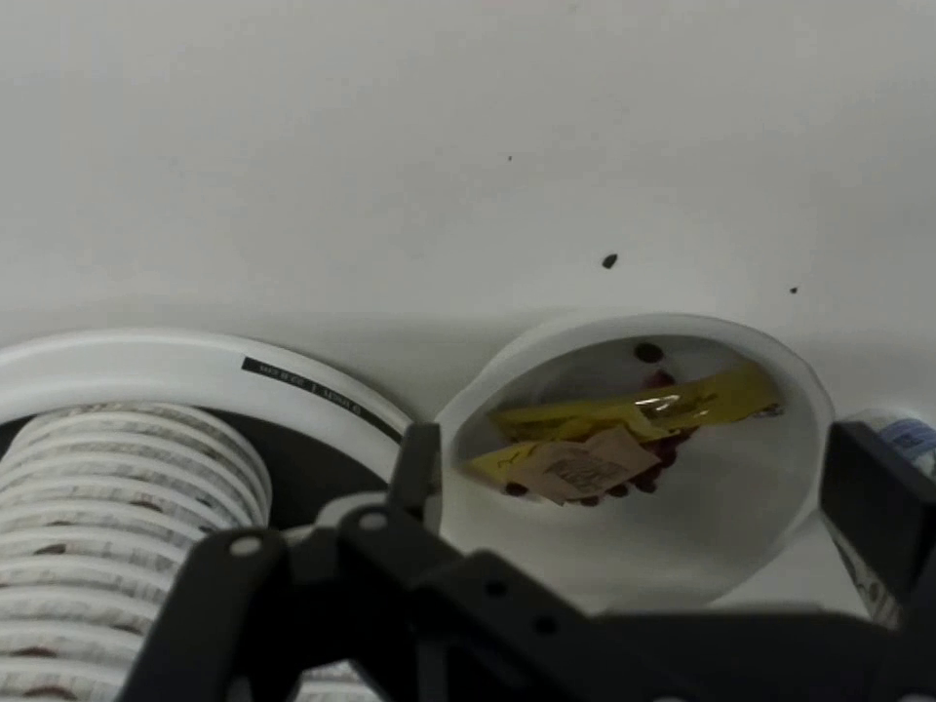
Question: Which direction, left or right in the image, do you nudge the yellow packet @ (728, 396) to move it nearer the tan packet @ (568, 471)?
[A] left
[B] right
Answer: A

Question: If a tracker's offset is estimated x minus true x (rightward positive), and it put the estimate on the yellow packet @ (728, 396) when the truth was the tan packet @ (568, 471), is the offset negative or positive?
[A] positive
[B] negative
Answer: A

